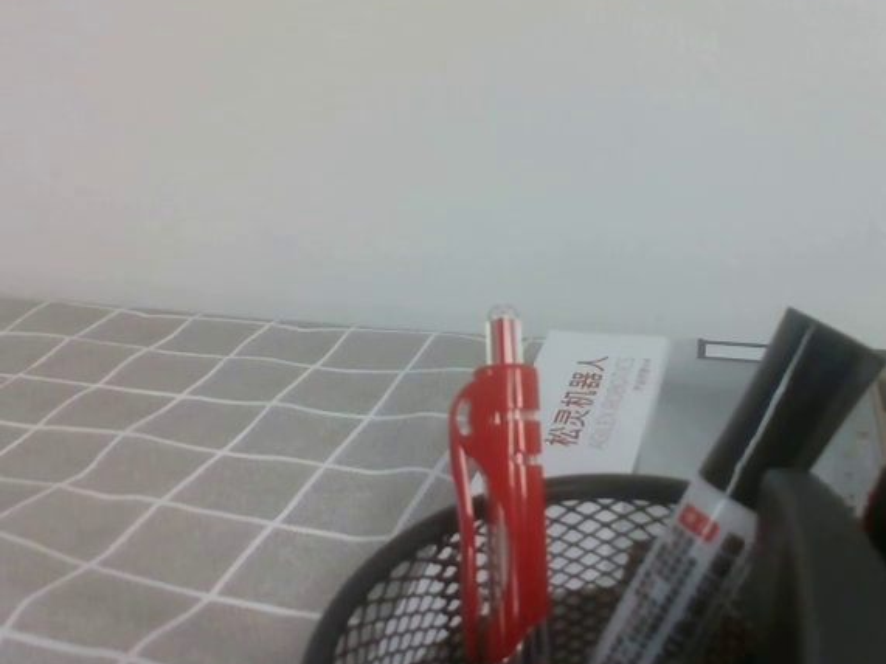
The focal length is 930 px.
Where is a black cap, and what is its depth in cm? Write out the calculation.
Position in the image: (815, 373)
Edges: (744, 504), (838, 332)
Size in the image = sqrt((838 - 744)^2 + (504 - 332)^2) = 196 px
Physical size ≈ 3.0 cm
Distance = focal length * physical size / size in the image = 930 * 3.0 / 196 = 14.2 cm
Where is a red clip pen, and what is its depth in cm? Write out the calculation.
Position in the image: (501, 439)
Edges: (460, 521), (544, 517)
Size in the image = sqrt((544 - 460)^2 + (521 - 517)^2) = 84 px
Physical size ≈ 1.5 cm
Distance = focal length * physical size / size in the image = 930 * 1.5 / 84 = 16.6 cm
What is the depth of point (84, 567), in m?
0.325
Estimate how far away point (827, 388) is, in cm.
14.1
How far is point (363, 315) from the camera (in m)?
0.508
